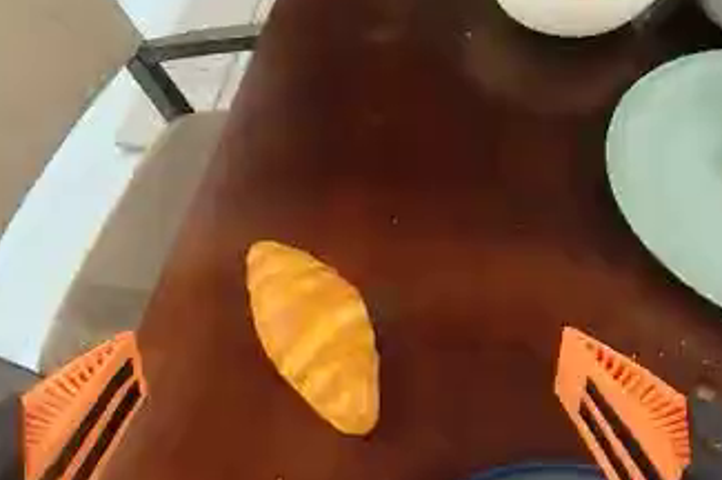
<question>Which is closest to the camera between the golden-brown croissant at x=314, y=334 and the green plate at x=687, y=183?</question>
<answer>the golden-brown croissant</answer>
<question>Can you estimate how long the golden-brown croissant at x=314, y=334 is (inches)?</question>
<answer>4.8 inches</answer>
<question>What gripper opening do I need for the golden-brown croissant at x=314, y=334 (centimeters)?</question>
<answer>6.6 centimeters</answer>
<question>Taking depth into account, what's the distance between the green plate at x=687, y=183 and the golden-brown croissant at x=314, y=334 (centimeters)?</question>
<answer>29.3 centimeters</answer>
